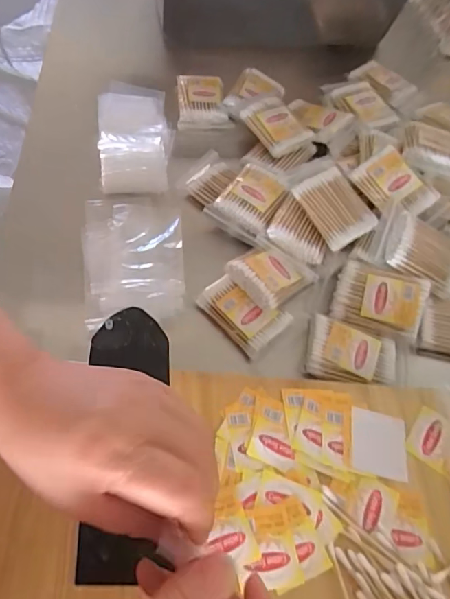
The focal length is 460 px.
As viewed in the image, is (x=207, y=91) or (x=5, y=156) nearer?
(x=207, y=91)

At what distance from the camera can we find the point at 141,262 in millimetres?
405

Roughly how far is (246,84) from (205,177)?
16.3 cm

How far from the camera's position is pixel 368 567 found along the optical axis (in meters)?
0.320

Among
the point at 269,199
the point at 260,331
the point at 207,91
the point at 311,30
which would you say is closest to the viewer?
the point at 260,331

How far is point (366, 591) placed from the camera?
1.036 ft

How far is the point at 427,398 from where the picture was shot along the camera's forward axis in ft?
1.268

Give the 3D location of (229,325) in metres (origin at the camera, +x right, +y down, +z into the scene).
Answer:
(-0.002, 0.020, 0.425)

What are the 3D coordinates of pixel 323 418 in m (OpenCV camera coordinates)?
(0.065, 0.082, 0.359)

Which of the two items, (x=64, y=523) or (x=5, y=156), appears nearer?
(x=64, y=523)

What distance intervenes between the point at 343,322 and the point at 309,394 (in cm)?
10.7

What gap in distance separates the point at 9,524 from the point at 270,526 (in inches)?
6.53

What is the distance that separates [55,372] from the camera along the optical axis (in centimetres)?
24.7

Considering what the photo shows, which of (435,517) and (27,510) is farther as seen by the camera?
(435,517)

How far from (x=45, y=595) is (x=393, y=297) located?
1.165 ft

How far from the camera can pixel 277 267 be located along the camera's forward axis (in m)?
0.442

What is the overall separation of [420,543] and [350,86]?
47.6 centimetres

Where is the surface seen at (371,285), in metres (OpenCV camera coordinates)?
(0.126, -0.017, 0.452)

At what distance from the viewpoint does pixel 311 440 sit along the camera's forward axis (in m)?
0.350

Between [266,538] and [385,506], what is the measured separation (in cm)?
8.5

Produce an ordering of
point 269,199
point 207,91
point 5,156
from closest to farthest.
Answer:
1. point 269,199
2. point 207,91
3. point 5,156

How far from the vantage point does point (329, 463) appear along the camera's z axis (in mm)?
347

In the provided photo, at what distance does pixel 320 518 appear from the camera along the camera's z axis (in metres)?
0.328
